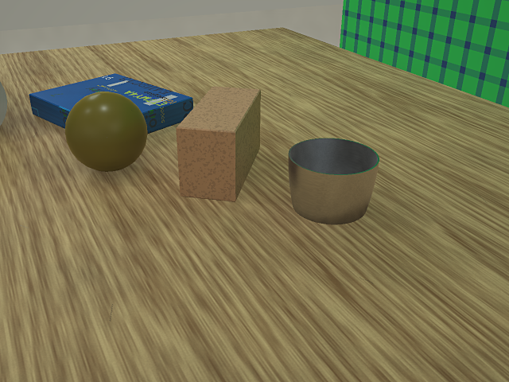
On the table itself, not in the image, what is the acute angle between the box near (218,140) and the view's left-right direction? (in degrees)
79
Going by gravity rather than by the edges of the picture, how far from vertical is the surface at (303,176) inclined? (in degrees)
2
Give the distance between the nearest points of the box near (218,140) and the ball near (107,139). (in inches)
1.4
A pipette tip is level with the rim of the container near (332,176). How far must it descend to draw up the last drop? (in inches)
1.3
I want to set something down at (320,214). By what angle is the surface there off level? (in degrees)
80
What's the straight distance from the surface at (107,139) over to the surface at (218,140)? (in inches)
3.1
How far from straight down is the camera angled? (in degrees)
62
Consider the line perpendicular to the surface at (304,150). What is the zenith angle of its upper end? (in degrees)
87
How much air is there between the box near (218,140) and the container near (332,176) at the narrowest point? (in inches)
1.3
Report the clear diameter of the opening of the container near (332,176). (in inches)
2.1
